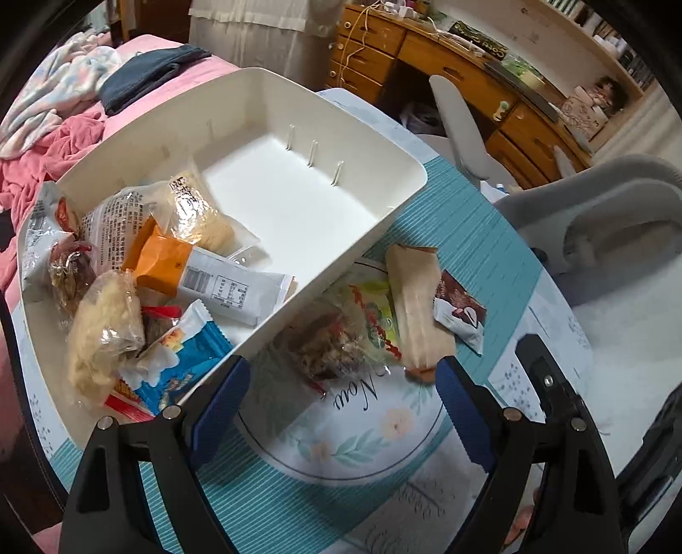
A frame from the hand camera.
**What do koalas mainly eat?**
Koalas mainly eat eucalyptus leaves.

**Could you estimate how far the surface at column 255, row 428 is from the camera, in cm?**
17.9 cm or so.

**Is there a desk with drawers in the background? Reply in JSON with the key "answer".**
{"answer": "yes"}

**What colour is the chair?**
Light grey

**please estimate depth for the blue wrapper located at column 188, row 362
Measure in cm.**
13.4 cm or so.

**how far the white bin located at column 284, row 191 from the blue wrapper located at column 188, row 362
Measure in cm.**
roughly 19.0 cm

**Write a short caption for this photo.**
A gripper reaches over a table with a white bin of packaged snacks and a few more packets beside it.

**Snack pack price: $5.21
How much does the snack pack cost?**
The snack pack costs $5.21.

